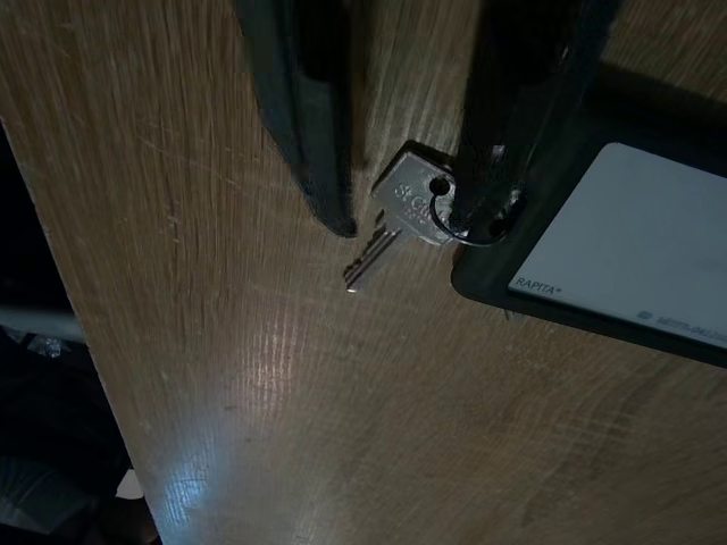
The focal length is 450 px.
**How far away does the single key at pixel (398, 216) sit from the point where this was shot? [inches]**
5.1 inches.

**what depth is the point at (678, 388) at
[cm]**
16.4 centimetres.

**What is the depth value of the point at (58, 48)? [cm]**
11.1 centimetres.

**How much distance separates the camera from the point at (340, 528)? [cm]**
32.6 centimetres.

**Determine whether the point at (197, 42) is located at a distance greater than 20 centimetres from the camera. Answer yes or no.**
No.

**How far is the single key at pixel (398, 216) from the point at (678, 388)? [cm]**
12.4 centimetres.

